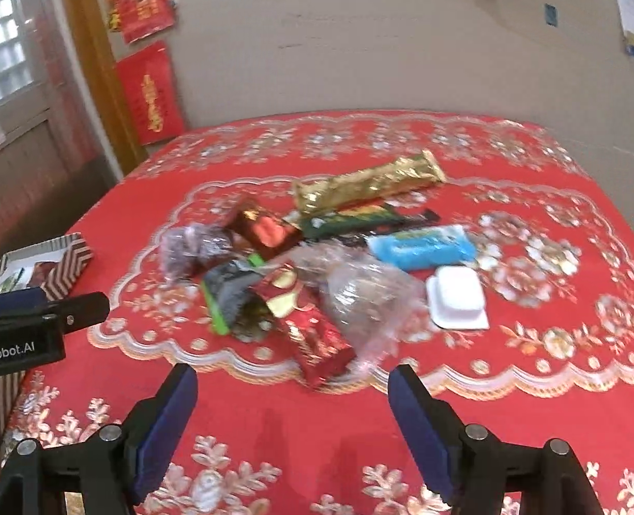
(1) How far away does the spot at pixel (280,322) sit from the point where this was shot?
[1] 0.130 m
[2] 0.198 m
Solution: [2]
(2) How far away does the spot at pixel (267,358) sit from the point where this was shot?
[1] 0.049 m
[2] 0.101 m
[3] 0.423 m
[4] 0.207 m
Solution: [4]
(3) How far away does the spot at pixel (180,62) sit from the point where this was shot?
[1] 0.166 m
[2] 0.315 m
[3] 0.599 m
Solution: [3]
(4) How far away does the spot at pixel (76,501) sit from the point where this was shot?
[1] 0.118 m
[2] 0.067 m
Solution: [1]
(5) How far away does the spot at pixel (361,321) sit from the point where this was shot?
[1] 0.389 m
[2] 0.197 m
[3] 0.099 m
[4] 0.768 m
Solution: [2]
